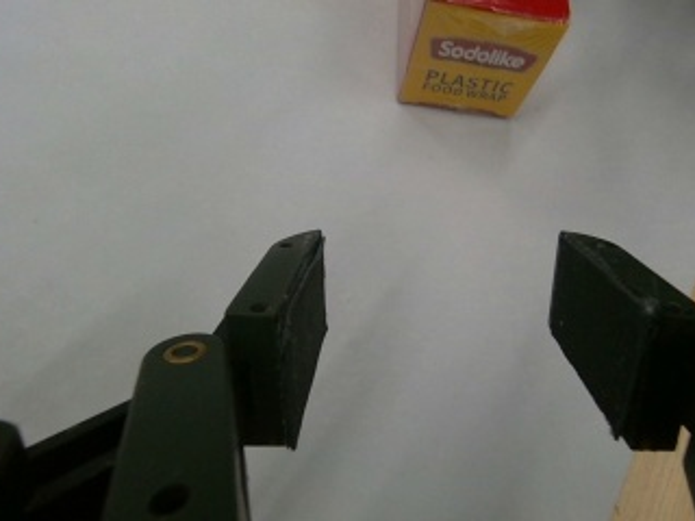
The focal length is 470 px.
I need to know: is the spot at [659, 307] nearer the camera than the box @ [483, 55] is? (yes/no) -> yes
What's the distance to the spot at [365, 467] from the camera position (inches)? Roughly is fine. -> 6 in
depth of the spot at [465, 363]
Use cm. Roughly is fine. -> 17 cm
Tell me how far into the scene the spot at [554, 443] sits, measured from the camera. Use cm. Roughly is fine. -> 16 cm
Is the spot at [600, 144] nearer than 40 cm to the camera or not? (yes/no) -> yes
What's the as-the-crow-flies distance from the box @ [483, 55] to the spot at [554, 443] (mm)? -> 145 mm
